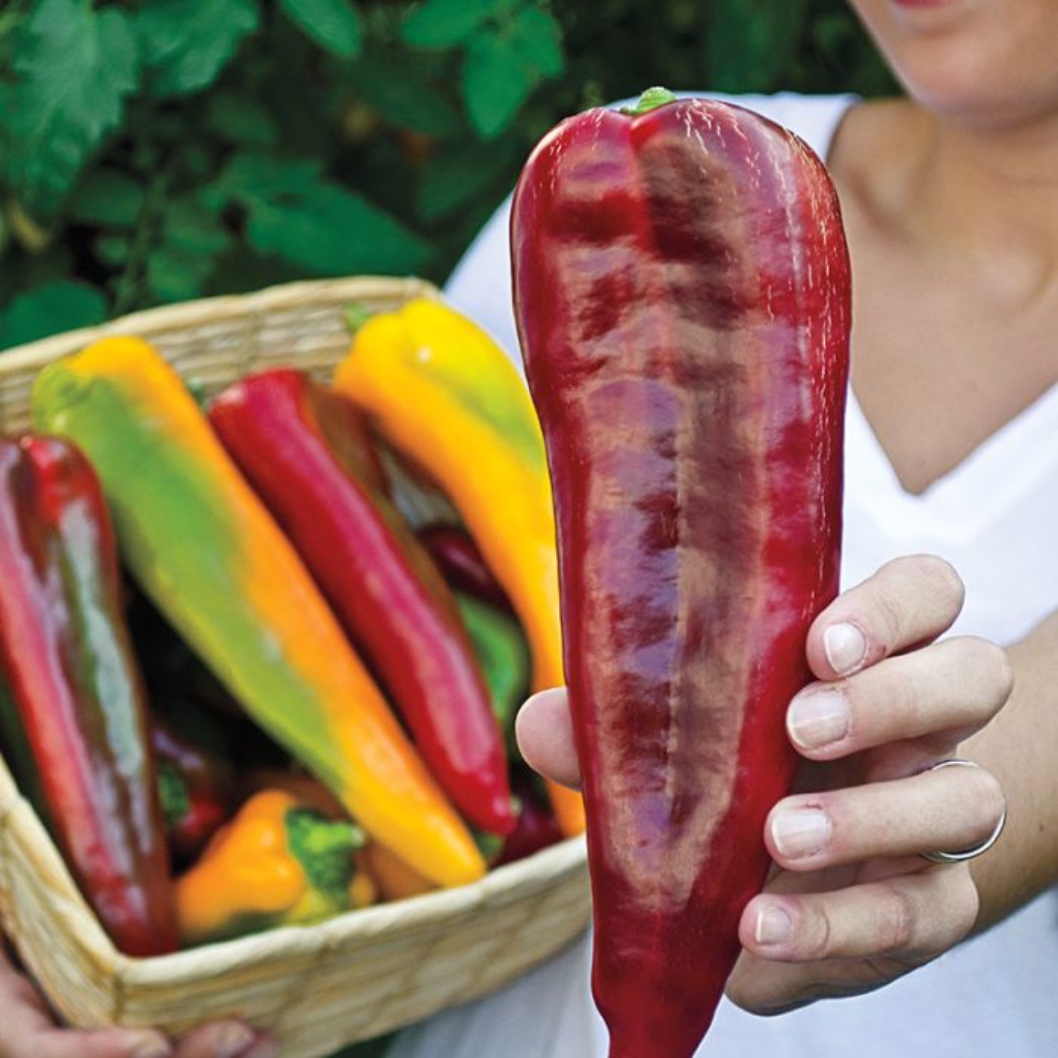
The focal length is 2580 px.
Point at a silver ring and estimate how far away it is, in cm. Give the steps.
Location: (975, 848)
Edge pixels: (960, 757), (968, 859)
Size in pixels = √((968 − 960)² + (859 − 757)²) = 102 px
Physical size ≈ 1.9 cm
Depth = focal length × physical size ÷ size in pixels = 2580 × 1.9 ÷ 102 = 48.1 cm
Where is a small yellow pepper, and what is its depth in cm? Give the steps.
Location: (272, 871)
Edge pixels: (177, 904), (363, 839)
Size in pixels = √((363 − 177)² + (904 − 839)²) = 197 px
Physical size ≈ 4.8 cm
Depth = focal length × physical size ÷ size in pixels = 2580 × 4.8 ÷ 197 = 62.9 cm
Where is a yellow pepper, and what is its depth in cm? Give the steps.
Location: (470, 461)
Edge pixels: (402, 307), (579, 829)
Size in pixels = √((579 − 402)² + (829 − 307)²) = 551 px
Physical size ≈ 14.8 cm
Depth = focal length × physical size ÷ size in pixels = 2580 × 14.8 ÷ 551 = 69.3 cm
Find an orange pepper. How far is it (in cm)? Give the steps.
Location: (245, 596)
Edge pixels: (73, 355), (454, 881)
Size in pixels = √((454 − 73)² + (881 − 355)²) = 649 px
Physical size ≈ 16.5 cm
Depth = focal length × physical size ÷ size in pixels = 2580 × 16.5 ÷ 649 = 65.6 cm
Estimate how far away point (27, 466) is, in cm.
65.5
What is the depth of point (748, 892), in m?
0.465
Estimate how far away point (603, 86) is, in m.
0.845
